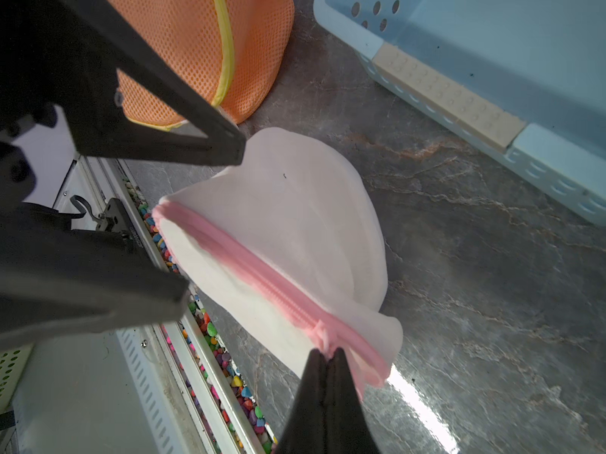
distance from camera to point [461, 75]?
about 7.1 in
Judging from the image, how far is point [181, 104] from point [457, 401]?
about 8.9 in
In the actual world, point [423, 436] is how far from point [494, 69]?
about 9.7 in
